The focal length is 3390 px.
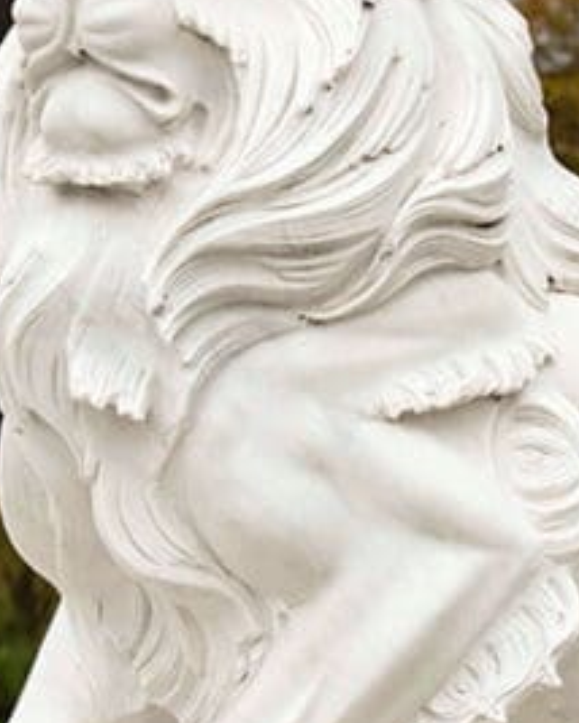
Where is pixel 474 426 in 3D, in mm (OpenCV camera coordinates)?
(267, 93, 4892)

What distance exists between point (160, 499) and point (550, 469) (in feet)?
1.88

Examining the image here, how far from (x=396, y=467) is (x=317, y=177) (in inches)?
16.6

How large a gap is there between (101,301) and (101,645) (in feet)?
1.84

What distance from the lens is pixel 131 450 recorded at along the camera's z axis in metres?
4.78

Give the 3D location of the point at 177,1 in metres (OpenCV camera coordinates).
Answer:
(-0.16, -0.51, 4.83)

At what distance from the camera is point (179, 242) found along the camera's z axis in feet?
15.5

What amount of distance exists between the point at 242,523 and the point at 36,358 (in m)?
0.38

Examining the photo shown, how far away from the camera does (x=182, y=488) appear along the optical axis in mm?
4764

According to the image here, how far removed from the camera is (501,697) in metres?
4.82

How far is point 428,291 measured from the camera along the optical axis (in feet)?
15.9

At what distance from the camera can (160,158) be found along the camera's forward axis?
4.81 m

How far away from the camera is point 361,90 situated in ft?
15.8

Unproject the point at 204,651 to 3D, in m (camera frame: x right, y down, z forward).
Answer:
(-0.12, 0.42, 4.90)

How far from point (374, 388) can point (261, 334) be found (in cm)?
18

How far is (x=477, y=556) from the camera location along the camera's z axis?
15.8 ft

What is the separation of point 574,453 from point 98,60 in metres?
0.89

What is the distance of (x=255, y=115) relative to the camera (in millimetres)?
4788
